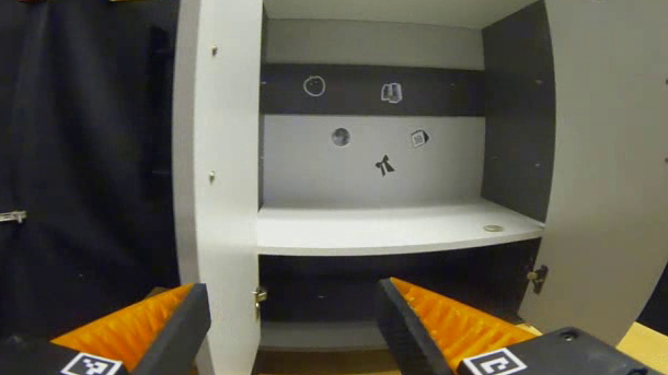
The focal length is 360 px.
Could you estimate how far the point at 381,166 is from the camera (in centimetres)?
77.9

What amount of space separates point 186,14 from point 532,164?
2.079 ft

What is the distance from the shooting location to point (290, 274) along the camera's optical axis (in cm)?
79.6

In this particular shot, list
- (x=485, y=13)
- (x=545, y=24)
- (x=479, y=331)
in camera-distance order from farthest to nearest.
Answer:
(x=485, y=13) > (x=545, y=24) > (x=479, y=331)

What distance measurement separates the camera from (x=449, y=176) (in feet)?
2.610

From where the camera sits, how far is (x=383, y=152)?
2.532 ft

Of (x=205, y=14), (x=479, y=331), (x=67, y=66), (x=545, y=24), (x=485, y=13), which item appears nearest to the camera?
(x=479, y=331)

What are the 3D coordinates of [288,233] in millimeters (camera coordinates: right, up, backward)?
(-70, -85, -553)

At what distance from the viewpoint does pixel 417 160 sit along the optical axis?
0.781m

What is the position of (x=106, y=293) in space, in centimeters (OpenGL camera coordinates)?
(-68.4, -42.3, -89.7)

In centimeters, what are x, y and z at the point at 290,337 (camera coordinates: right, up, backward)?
(-6.3, -29.4, -54.7)

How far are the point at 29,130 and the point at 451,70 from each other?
3.716ft

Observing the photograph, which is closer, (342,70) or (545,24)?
(545,24)

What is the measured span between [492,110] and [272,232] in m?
0.566

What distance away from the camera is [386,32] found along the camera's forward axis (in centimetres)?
70.4

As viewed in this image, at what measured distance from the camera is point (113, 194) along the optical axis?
33.20 inches

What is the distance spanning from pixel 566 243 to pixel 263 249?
47.5 cm

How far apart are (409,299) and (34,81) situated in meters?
1.069

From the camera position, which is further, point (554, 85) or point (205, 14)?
point (554, 85)

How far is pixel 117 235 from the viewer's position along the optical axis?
0.881m

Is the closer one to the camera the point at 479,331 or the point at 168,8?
the point at 479,331

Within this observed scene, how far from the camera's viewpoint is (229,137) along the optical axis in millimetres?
299

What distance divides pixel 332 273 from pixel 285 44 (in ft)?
1.978
